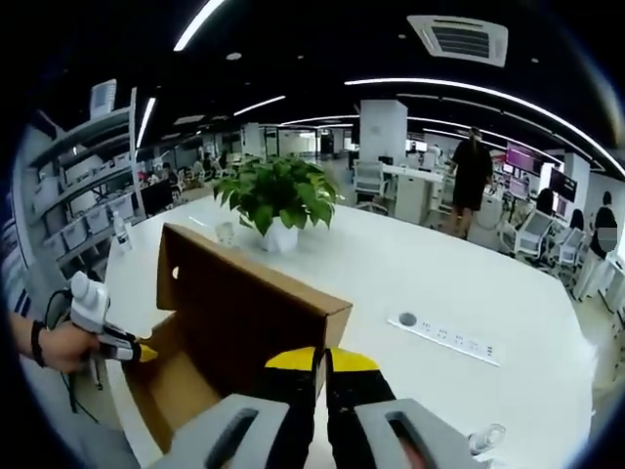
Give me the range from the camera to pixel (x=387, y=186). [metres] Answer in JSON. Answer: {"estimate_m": 3.12}
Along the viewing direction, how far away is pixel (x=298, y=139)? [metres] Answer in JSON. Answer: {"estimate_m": 5.29}
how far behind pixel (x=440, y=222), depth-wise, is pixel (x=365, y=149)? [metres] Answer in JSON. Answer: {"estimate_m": 2.04}
